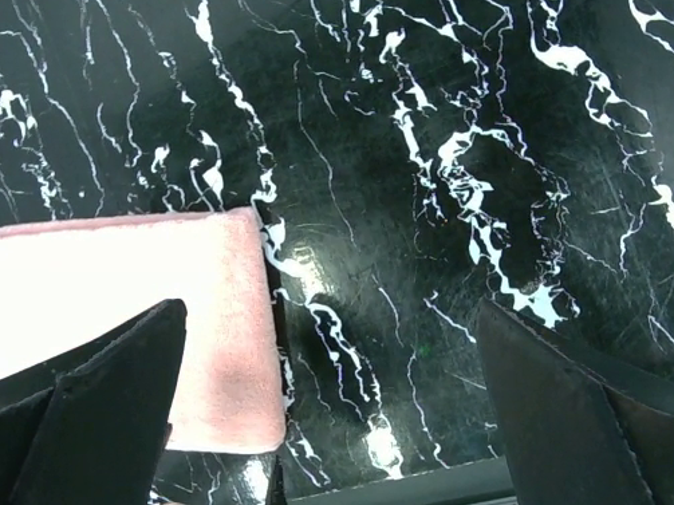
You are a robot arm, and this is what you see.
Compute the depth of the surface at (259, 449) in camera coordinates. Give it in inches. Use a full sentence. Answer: The surface at (259, 449) appears at a camera distance of 15.2 inches.
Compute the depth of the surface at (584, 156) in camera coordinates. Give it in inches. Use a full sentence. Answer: The surface at (584, 156) appears at a camera distance of 12.3 inches.
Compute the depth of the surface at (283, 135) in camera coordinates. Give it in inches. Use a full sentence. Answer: The surface at (283, 135) appears at a camera distance of 14.3 inches.
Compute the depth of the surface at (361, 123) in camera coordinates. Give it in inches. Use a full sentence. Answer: The surface at (361, 123) appears at a camera distance of 13.7 inches.
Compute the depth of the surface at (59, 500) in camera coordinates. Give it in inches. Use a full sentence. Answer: The surface at (59, 500) appears at a camera distance of 3.2 inches.
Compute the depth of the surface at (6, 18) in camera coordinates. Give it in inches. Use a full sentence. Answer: The surface at (6, 18) appears at a camera distance of 16.2 inches.
